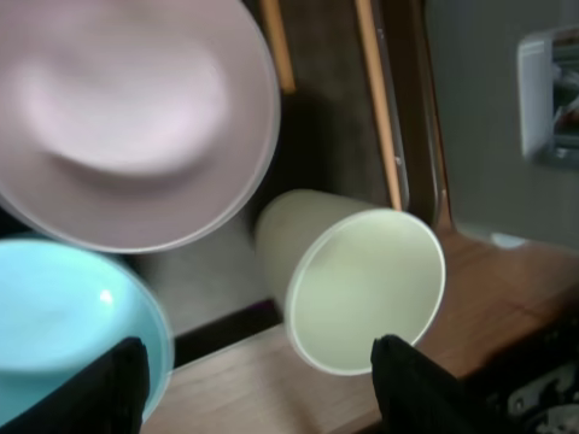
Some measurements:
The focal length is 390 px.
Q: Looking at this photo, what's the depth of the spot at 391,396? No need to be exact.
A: 9 centimeters from the camera.
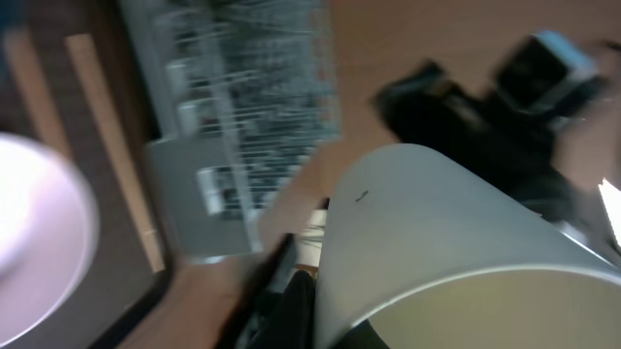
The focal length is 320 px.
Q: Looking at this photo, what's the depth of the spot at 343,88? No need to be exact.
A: 90 centimeters from the camera.
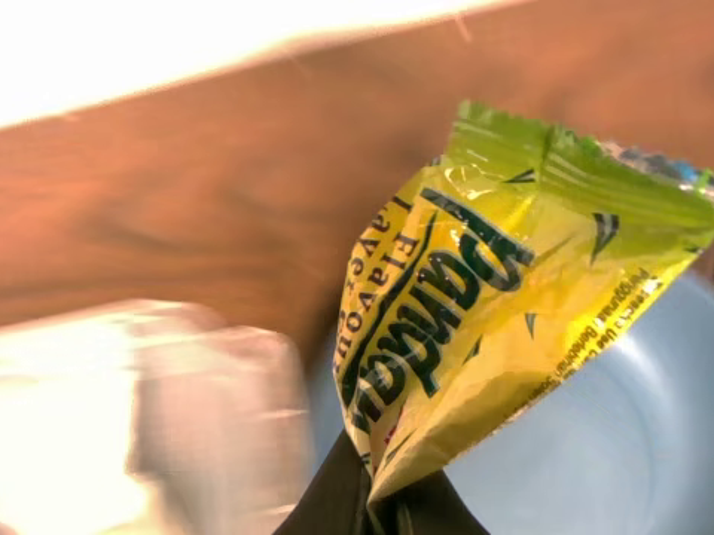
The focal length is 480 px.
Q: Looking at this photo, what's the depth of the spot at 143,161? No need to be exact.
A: 32 centimeters from the camera.
